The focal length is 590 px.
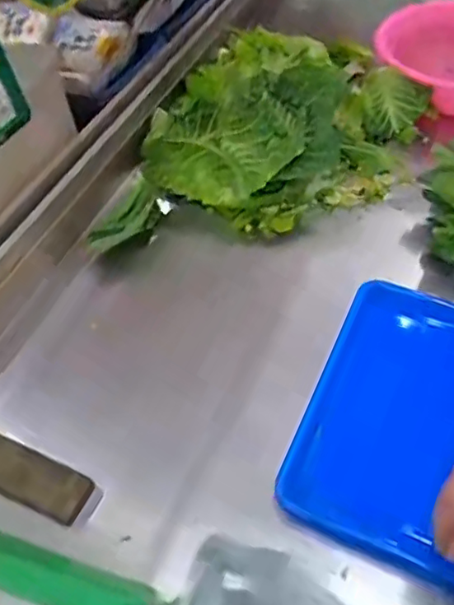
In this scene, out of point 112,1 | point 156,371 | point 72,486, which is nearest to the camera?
point 72,486

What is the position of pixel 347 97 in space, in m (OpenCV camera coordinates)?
(0.210, -0.357, 0.976)

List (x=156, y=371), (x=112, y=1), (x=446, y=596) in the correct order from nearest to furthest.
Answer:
1. (x=446, y=596)
2. (x=156, y=371)
3. (x=112, y=1)

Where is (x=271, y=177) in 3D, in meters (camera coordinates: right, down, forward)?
(0.069, -0.192, 0.879)

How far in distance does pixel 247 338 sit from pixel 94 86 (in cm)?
57.7

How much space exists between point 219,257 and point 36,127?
1.282 feet

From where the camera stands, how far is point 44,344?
87.5 centimetres

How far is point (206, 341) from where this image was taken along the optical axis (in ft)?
2.88

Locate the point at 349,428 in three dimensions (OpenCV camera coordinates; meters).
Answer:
(0.145, 0.146, 0.697)

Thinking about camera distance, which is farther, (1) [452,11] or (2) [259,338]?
(1) [452,11]

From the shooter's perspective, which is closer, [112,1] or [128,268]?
[128,268]

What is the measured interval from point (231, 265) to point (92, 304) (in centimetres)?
21.4

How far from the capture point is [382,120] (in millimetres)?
1011

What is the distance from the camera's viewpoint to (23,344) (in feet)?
2.86

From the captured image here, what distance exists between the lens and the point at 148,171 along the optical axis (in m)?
0.97

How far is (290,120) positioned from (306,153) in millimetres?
68

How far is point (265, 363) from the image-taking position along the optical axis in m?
0.87

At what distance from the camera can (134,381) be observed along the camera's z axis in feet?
2.89

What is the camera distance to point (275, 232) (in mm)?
908

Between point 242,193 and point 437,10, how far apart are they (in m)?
0.64

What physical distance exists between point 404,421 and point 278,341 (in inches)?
9.00

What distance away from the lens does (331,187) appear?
36.59 inches

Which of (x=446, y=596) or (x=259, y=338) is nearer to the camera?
(x=446, y=596)
